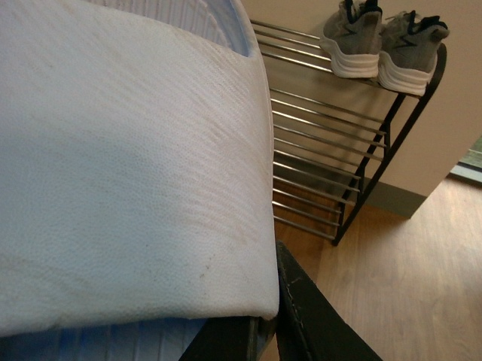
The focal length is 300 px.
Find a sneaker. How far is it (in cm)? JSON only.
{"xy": [350, 37], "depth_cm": 47.9}
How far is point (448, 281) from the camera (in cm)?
80.9
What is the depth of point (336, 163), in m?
0.880
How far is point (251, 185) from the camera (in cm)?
7.4
